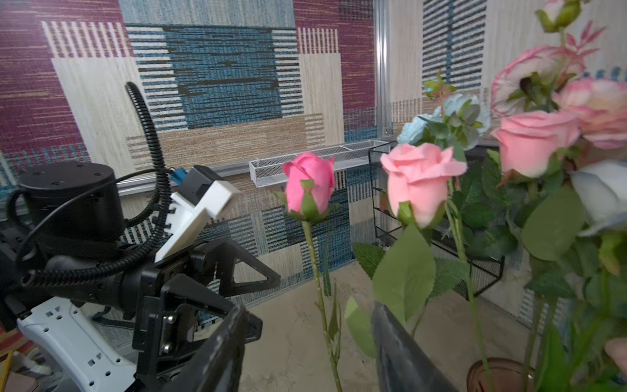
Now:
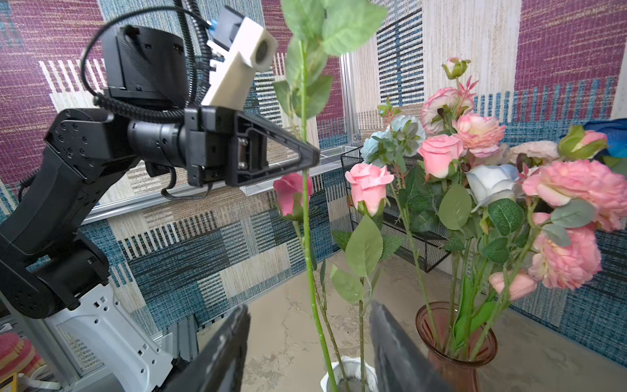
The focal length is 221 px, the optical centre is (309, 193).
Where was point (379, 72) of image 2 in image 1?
[423, 52]
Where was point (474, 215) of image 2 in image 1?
[583, 240]
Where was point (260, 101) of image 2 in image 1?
[280, 82]
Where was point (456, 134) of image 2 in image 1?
[560, 110]
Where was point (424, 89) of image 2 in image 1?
[483, 71]
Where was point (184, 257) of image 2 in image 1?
hidden
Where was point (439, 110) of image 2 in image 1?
[523, 81]
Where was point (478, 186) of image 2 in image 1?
[597, 194]
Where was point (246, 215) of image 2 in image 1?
[257, 209]
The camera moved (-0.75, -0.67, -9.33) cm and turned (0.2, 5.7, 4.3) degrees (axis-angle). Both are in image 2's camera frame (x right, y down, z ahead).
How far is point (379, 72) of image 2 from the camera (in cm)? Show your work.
In image 1: (423, 52)
Lens distortion: small, but non-square pixels can throw off triangulation
Depth ≈ 72.4 cm
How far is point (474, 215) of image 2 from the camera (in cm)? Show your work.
In image 1: (583, 240)
Lens distortion: small
Corrected for the turn = (583, 240) rotated by (-0.2, -5.7, -4.3) degrees = (536, 218)
Shift in x = 536 - 474 = 62 px
Pixels from centre = 536 - 309 = 227 px
Depth = (focal length · move right - pixels from centre · move ahead) / shift = (221 · (-0.75) - 227 · (-9.33)) / 62 = (-165.75 - (-2117.91)) / 62 = 1952.16 / 62 = 31.5 cm
